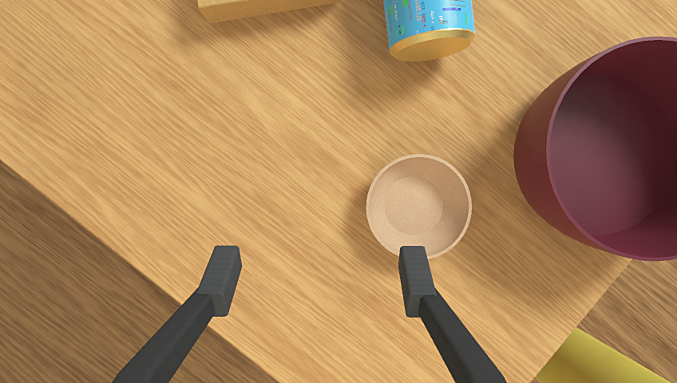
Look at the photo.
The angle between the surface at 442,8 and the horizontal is 3°.
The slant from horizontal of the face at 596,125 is 0°.
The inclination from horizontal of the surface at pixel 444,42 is 90°.
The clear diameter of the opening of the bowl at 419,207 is 8 centimetres.
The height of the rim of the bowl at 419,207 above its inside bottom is 2 centimetres.
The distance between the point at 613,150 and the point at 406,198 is 19 centimetres.
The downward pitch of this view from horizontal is 88°.
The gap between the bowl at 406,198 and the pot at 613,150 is 4 centimetres.
